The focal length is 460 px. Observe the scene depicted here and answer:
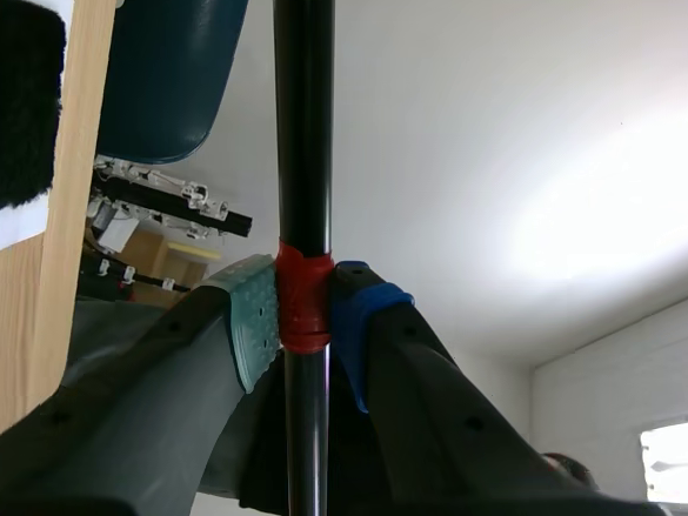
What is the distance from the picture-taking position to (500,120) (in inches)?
55.05

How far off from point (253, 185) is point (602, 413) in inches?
78.86

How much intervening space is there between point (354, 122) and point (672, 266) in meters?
1.400

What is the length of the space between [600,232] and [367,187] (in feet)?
2.941

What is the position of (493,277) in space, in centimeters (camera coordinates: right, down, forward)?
(66.8, 8.9, 205.1)

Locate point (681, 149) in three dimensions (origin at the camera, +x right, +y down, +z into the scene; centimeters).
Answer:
(103.7, -33.3, 138.7)

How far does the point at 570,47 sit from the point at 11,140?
1323 mm

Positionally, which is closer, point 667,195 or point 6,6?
point 6,6

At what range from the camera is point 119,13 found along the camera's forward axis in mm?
527

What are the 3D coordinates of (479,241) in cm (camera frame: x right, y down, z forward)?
(54.8, -6.7, 186.4)

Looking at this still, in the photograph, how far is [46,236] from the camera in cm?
44.0

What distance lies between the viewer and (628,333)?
218.6 centimetres

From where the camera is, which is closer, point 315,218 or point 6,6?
point 315,218

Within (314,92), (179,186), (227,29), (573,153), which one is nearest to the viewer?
(314,92)

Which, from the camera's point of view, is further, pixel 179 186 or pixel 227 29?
pixel 179 186

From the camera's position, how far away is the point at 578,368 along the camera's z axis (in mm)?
2436

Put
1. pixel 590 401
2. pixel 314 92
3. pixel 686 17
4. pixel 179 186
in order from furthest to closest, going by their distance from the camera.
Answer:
pixel 590 401, pixel 179 186, pixel 686 17, pixel 314 92

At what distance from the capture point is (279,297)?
4.71 inches

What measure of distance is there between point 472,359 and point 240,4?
8.444ft

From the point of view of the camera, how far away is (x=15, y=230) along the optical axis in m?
0.252

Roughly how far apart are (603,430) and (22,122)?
263.2 centimetres

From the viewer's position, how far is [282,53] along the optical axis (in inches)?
3.88

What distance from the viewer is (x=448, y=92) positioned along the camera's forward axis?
53.10 inches
